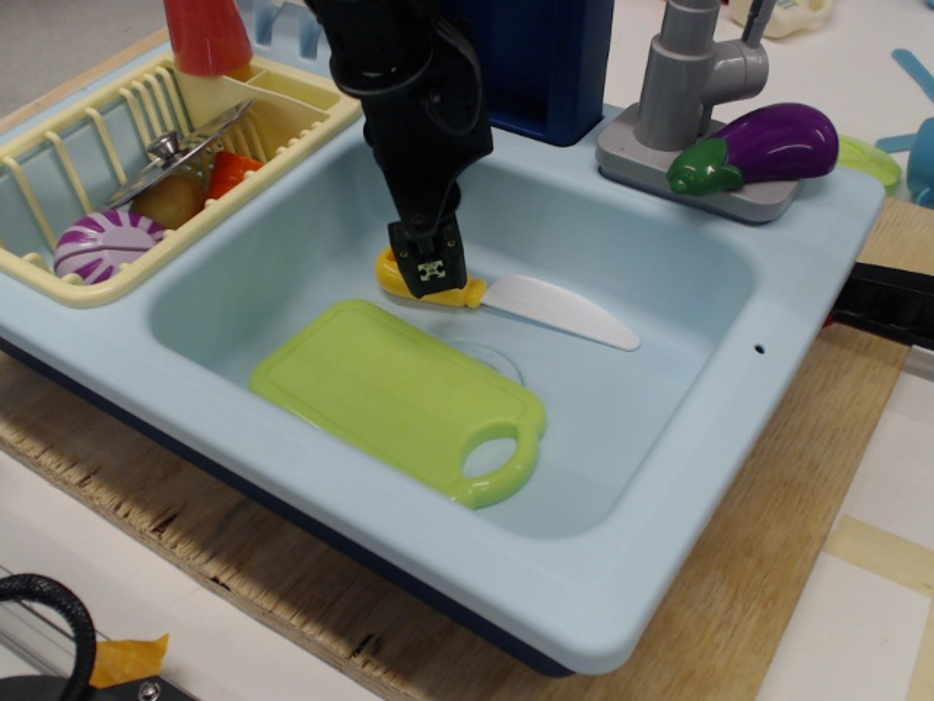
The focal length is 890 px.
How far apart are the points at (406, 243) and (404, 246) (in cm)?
0.2
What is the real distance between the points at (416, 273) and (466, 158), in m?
0.06
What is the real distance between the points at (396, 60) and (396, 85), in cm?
0.9
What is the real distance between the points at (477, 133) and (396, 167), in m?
0.04
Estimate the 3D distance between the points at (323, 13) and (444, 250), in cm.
10.6
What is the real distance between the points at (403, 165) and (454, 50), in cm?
5.3
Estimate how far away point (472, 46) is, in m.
0.33
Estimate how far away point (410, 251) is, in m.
0.37
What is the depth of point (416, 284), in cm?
39.1
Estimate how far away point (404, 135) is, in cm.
34.9
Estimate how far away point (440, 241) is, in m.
0.36
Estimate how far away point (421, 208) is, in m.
0.35
